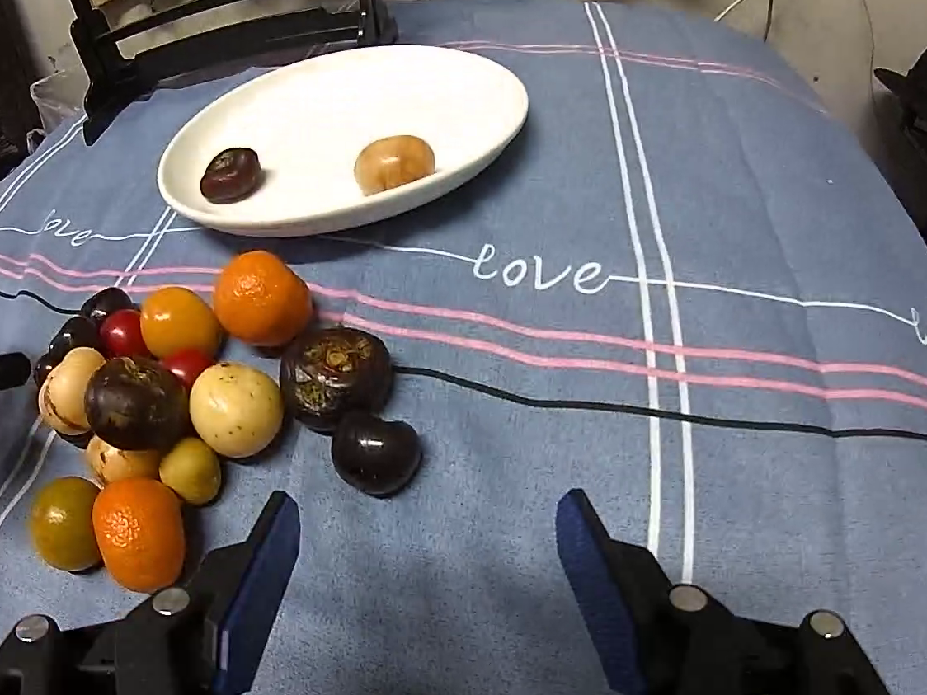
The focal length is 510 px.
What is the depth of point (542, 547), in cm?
16.3
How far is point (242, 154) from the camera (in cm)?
29.0
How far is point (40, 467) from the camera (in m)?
0.204
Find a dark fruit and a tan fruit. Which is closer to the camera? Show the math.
Dark fruit: at (229, 173), depth: about 28.5 cm
Tan fruit: at (394, 163), depth: about 25.1 cm
Compare the depths: 25.1 < 28.5
Closer to the camera: tan fruit
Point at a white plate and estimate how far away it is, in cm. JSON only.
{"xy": [479, 105], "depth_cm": 31.7}
